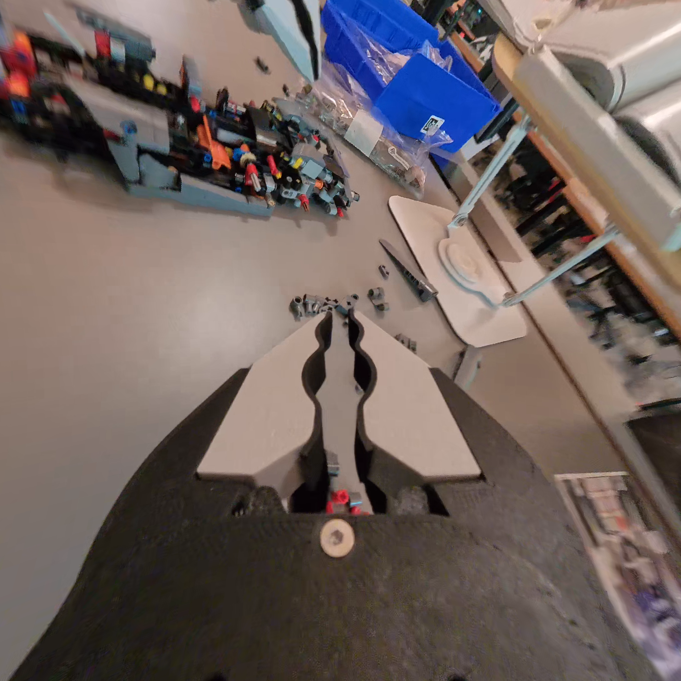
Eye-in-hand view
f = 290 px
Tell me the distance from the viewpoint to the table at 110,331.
about 154 millimetres
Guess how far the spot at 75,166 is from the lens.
about 184 millimetres
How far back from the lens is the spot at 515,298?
about 350 millimetres
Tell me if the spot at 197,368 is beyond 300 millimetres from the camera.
no
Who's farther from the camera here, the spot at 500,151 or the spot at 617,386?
the spot at 617,386
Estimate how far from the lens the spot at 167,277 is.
about 182 millimetres
